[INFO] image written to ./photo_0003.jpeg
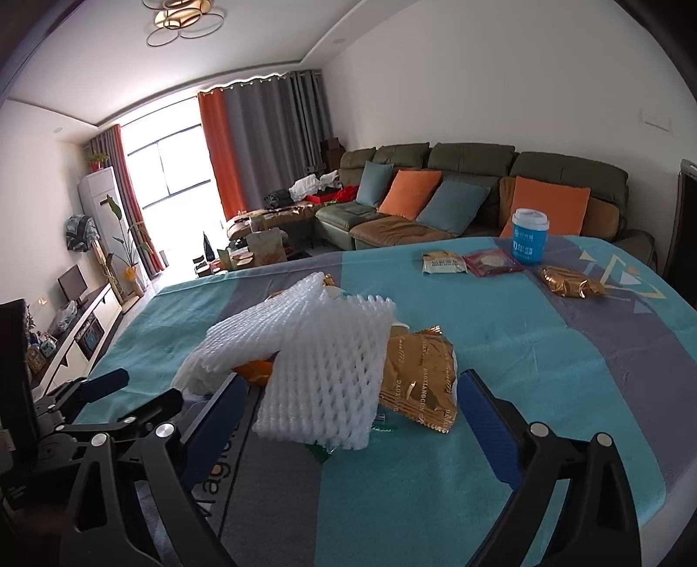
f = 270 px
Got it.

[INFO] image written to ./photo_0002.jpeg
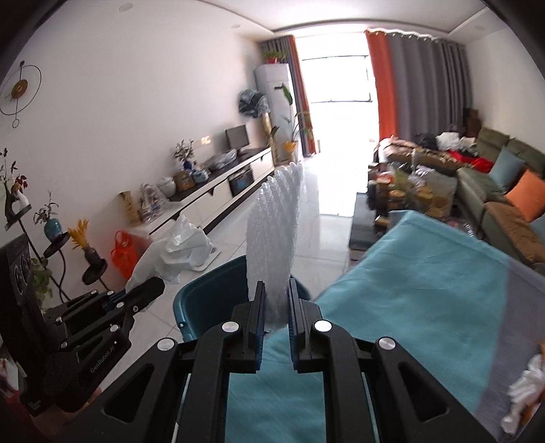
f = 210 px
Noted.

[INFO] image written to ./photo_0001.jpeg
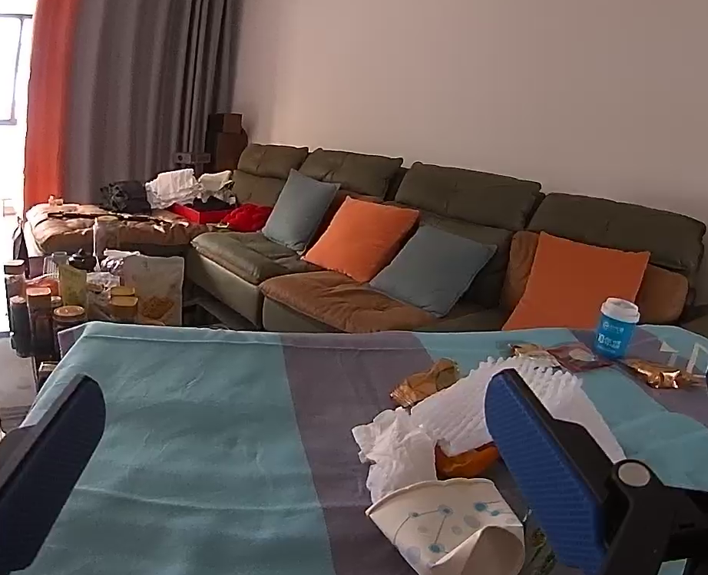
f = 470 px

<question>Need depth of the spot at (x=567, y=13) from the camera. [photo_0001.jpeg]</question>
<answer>5.5 ft</answer>
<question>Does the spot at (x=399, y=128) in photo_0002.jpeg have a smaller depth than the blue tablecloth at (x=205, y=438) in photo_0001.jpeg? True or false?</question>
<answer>false</answer>
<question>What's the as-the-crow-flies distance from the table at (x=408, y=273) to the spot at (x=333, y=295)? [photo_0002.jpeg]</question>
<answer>0.3 ft</answer>
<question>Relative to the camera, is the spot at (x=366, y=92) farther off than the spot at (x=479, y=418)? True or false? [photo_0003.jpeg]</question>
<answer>true</answer>
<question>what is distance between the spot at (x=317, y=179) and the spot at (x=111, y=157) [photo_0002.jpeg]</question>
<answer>7.5 ft</answer>
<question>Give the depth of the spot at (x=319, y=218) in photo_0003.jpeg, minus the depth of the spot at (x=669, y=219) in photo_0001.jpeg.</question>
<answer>2.8 ft</answer>
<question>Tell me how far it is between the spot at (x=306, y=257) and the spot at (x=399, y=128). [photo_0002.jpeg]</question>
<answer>9.4 ft</answer>
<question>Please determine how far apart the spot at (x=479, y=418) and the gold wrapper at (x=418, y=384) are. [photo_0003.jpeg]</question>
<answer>0.3 ft</answer>
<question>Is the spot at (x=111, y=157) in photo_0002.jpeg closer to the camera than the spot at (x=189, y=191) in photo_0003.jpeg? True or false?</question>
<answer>true</answer>
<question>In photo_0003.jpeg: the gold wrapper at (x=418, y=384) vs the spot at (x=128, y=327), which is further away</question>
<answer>the spot at (x=128, y=327)</answer>
